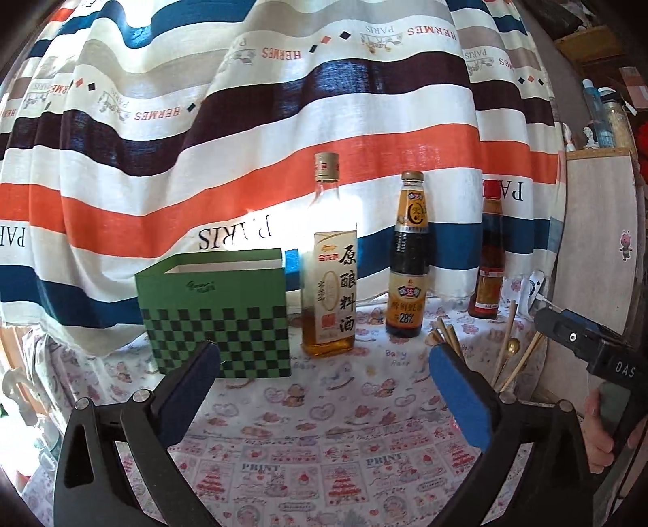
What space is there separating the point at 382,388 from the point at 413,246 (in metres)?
0.205

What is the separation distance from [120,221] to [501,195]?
632 mm

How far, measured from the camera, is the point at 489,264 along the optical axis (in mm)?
366

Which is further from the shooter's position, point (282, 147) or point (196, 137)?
point (282, 147)

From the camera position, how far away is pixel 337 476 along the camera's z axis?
0.805ft

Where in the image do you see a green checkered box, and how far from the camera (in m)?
(219, 312), 0.238 m

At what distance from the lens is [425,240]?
324 mm

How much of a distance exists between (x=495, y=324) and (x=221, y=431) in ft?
1.596

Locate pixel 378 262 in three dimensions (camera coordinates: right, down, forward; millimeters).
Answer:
(83, -13, 367)

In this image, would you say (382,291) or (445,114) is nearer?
(445,114)

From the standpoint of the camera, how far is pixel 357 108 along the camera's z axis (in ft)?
0.934

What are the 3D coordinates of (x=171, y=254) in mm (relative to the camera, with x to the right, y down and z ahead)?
(-217, -24, 310)

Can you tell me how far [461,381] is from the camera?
7.5 cm

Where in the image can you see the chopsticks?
[448,337]

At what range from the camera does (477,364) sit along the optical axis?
337mm

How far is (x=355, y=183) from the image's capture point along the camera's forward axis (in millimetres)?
319

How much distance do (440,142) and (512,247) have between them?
0.240 metres

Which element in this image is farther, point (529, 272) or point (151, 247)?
point (529, 272)

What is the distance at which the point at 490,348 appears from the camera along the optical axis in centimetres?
34.8
